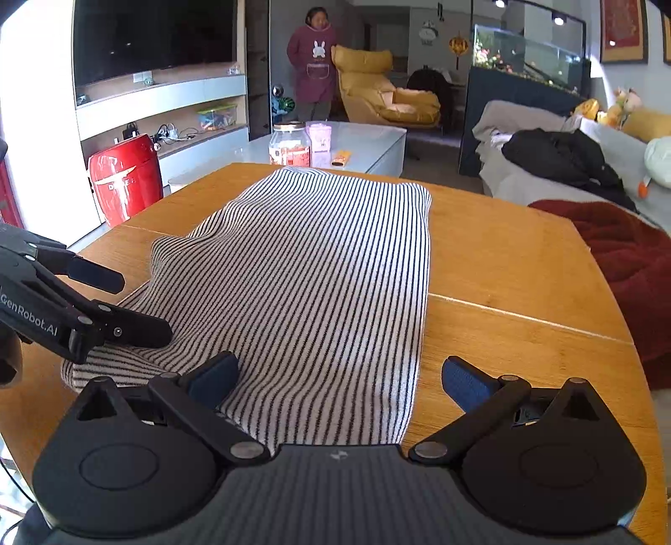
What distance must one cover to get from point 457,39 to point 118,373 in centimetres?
652.1

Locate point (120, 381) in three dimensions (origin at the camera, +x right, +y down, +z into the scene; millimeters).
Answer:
(-104, 46, 117)

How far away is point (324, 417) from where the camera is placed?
12.5 cm

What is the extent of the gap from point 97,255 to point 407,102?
2.605 m

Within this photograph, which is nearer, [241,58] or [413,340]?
[413,340]

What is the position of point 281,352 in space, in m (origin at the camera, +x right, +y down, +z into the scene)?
(-0.029, 0.034, 0.153)

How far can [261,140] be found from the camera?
3.973ft

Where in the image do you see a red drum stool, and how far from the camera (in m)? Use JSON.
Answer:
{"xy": [124, 178], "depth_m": 0.766}

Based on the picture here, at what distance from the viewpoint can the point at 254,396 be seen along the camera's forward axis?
128 mm

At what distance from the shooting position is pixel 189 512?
40mm

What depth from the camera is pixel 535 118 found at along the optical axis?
62.31 inches

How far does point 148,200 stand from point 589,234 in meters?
1.188

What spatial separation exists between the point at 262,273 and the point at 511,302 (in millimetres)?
192

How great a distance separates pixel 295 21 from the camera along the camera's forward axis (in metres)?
2.680

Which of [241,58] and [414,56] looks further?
[414,56]

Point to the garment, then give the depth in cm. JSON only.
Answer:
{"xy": [319, 268], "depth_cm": 20.3}

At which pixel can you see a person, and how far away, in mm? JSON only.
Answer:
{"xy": [315, 63], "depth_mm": 2245}

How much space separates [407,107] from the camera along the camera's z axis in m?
2.086

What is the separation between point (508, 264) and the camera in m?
0.270

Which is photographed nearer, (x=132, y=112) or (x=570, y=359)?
(x=570, y=359)
